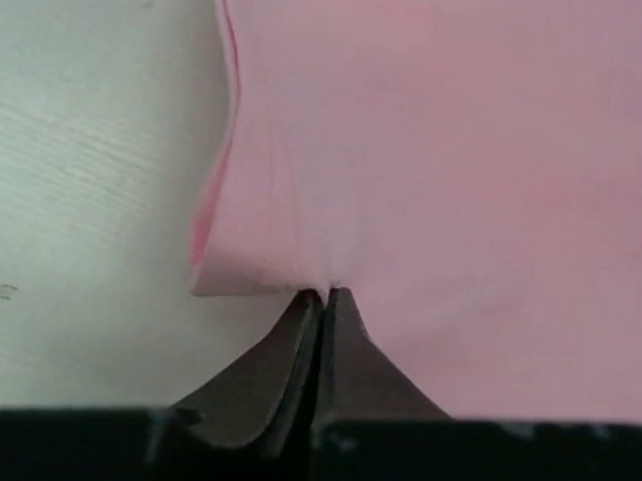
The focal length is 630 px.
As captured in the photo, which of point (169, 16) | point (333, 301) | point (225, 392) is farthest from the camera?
point (169, 16)

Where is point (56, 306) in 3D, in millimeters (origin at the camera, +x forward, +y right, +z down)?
(254, -105, 26)

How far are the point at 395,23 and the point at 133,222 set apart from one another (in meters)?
0.140

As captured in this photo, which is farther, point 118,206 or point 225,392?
point 118,206

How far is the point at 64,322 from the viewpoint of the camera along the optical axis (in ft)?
0.835

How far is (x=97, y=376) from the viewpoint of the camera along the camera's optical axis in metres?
0.258

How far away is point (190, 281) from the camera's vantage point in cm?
26.4

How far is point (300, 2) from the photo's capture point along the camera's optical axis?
261mm

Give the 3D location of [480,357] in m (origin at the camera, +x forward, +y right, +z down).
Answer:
(0.269, 0.069, 0.051)

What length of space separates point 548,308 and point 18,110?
9.36 inches

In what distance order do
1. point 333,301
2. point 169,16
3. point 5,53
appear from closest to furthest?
1. point 333,301
2. point 5,53
3. point 169,16

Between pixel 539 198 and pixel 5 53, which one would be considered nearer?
pixel 5 53

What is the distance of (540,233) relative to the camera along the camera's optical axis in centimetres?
27.9

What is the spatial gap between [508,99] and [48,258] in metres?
0.207

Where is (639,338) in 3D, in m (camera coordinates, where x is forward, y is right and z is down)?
(0.288, 0.150, 0.046)

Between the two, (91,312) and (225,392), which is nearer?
(225,392)

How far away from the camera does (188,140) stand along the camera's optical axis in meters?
0.271

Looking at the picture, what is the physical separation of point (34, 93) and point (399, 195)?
153 mm

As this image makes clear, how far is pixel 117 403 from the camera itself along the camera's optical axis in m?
0.260

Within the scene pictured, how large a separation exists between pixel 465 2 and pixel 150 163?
0.156 meters

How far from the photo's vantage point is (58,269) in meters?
0.254

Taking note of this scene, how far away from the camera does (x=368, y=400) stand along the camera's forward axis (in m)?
0.081

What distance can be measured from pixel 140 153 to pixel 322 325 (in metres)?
0.174
